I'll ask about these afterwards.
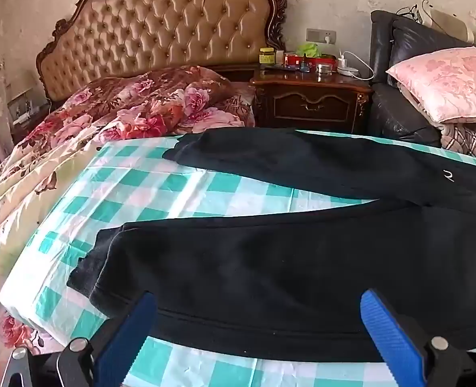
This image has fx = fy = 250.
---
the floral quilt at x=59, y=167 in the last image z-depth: 67.0 centimeters
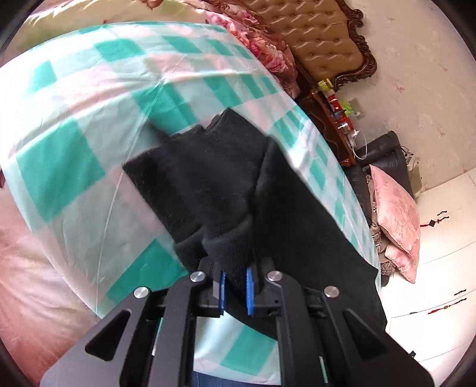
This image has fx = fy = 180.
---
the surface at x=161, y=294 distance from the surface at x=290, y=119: 42.1 centimeters
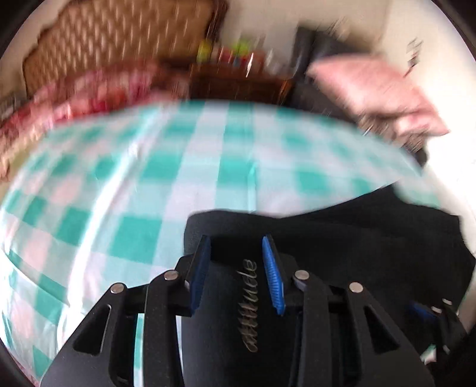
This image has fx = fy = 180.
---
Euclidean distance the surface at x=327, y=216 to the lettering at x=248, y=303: 12.3 centimeters
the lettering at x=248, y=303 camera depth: 11.1 centimeters
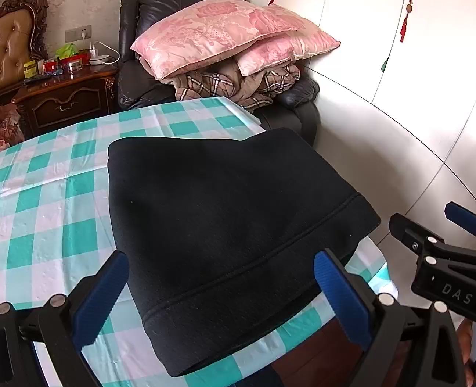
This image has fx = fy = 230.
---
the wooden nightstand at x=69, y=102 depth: 79.9 centimeters
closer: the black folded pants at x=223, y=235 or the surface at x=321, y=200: the black folded pants at x=223, y=235
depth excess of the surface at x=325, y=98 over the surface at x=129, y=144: 73.6 centimeters
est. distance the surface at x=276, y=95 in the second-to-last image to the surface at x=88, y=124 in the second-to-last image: 92.7 centimeters
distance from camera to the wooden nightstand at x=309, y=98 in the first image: 108.3 centimeters
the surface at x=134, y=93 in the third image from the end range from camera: 13.2 centimeters
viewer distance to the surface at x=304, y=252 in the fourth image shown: 22.1 centimeters
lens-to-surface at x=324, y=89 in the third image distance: 75.1 centimeters
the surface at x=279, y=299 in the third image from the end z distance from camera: 6.5 centimeters
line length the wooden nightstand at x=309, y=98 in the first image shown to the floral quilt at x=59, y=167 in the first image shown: 106.4 centimeters
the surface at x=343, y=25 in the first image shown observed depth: 113.1 centimeters
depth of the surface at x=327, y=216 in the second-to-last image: 17.9 centimeters
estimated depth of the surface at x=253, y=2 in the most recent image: 110.8 centimeters
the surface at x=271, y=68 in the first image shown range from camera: 120.1 centimeters
